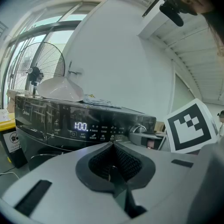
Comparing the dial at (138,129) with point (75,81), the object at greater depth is point (75,81).
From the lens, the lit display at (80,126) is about 163 millimetres away.
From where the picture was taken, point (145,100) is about 1088 millimetres away.
